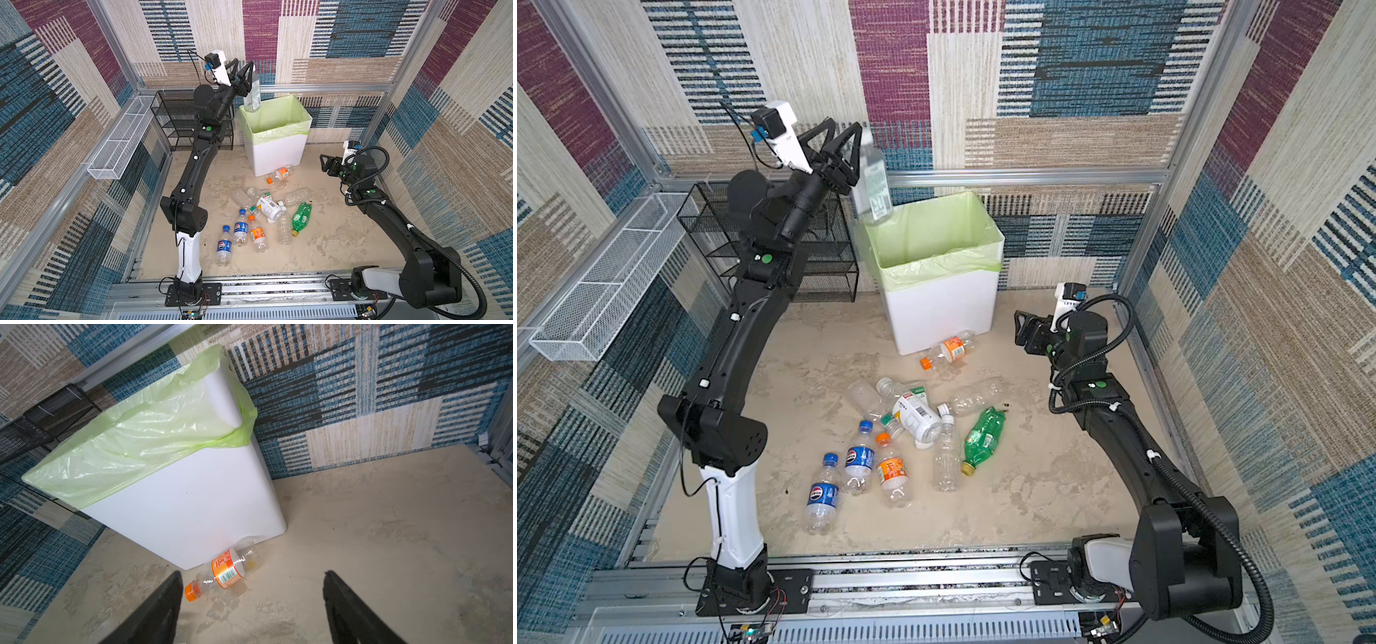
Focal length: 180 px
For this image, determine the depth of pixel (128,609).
Approximately 42.3cm
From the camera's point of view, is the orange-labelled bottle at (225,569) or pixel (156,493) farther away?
The orange-labelled bottle at (225,569)
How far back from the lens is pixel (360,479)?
Approximately 40.7cm
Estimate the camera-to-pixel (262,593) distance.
Approximately 33.3cm
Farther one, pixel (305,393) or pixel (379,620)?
Pixel (305,393)
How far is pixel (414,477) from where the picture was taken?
Approximately 36.5cm
